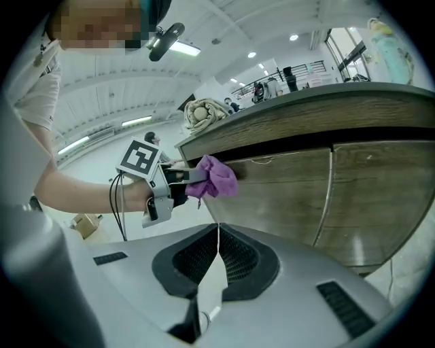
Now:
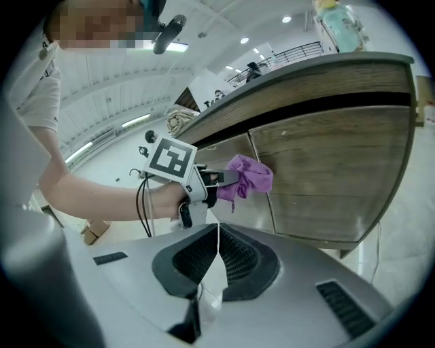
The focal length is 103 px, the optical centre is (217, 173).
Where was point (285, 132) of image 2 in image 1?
[370, 156]
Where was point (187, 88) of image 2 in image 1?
[192, 95]
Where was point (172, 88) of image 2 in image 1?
[178, 93]
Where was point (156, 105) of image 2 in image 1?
[159, 108]
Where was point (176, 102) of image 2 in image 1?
[179, 108]
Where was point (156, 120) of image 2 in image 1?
[157, 124]
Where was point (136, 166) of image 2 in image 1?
hidden
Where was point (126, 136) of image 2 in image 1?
[124, 136]
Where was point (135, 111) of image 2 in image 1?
[137, 111]
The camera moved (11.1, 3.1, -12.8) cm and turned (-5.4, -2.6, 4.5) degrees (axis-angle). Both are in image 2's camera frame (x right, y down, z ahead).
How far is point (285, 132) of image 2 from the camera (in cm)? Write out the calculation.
In image 1: (370, 156)
Lens distortion: too large to triangulate
Depth ≈ 17.6 cm
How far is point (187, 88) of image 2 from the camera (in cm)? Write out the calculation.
In image 1: (192, 95)
Lens distortion: too large to triangulate
Depth ≈ 319.9 cm
